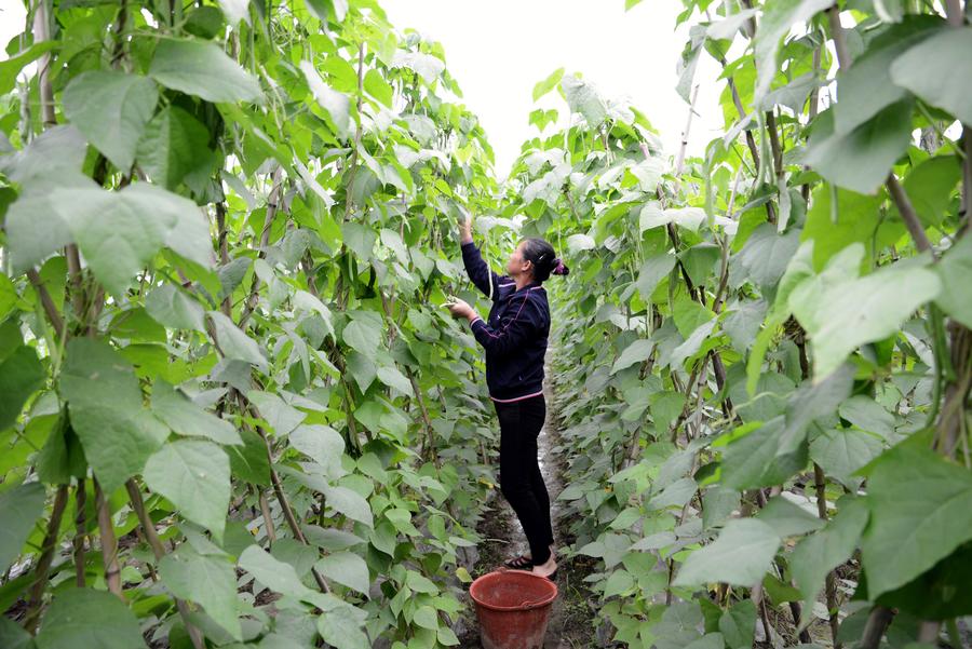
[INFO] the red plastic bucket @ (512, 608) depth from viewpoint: 2923 millimetres
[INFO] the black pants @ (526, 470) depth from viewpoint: 3570 millimetres
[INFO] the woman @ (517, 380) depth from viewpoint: 3541 millimetres
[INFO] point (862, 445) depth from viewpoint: 1575 millimetres
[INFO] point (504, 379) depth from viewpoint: 3550 millimetres
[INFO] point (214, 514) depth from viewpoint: 1361 millimetres
